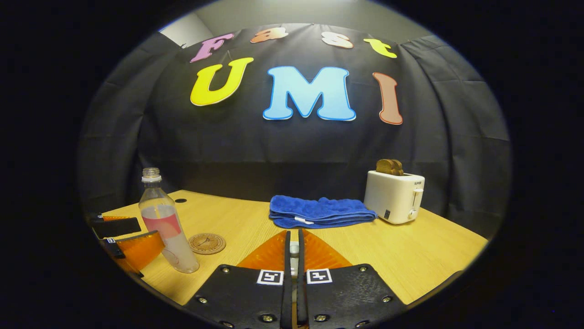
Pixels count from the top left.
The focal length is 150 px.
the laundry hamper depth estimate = No laundry hamper in this image
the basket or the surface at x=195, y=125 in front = Can't see any basket
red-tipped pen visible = N
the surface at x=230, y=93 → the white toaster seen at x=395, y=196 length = 79.9 cm
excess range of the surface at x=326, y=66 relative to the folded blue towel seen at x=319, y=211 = 12.0 cm
